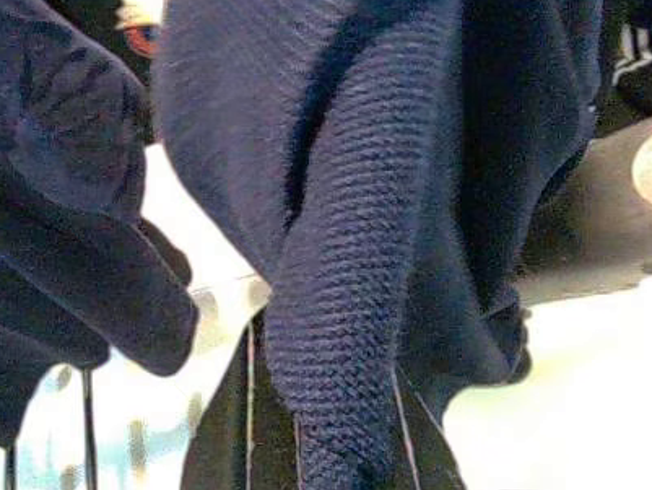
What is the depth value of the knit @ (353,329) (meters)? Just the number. 0.067
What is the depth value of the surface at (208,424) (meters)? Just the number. 0.075
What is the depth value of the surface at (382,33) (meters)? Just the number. 0.067
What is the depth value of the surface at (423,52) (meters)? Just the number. 0.068
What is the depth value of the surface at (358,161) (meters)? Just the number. 0.066
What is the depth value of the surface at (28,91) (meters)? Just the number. 0.341
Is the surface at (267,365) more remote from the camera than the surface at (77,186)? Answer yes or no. No
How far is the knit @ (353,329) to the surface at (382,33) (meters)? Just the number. 0.030
